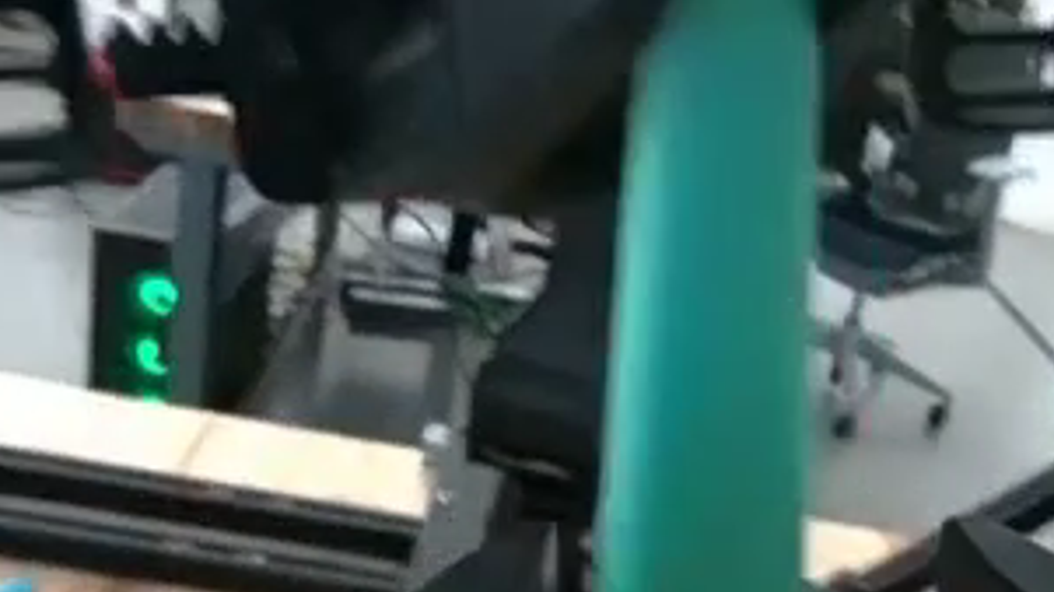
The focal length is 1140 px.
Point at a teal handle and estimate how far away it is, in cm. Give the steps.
Pixel: (691, 369)
Edge pixels: (608, 373), (807, 378)
Size in the image = √((807 - 608)² + (378 - 373)²) = 199 px
Real size ≈ 1.6 cm
Distance from the camera = focal length · real size / size in the image = 1140 · 1.6 / 199 = 9.2 cm
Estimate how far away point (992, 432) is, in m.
3.353
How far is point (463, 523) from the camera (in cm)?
58.7
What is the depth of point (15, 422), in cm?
66.2
